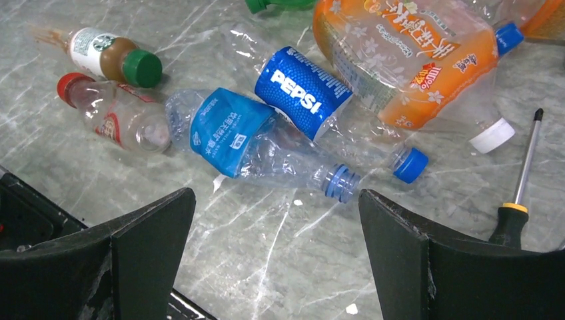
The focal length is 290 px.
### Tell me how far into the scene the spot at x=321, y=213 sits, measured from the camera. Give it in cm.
About 27.9 cm.

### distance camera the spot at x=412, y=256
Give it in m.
It's roughly 0.087 m from the lens.

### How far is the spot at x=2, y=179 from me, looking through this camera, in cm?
Roughly 35.2 cm.

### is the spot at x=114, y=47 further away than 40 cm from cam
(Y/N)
N

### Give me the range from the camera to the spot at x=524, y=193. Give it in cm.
That's 25.3 cm.

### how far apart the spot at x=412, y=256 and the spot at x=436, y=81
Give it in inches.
Just about 7.0 in.

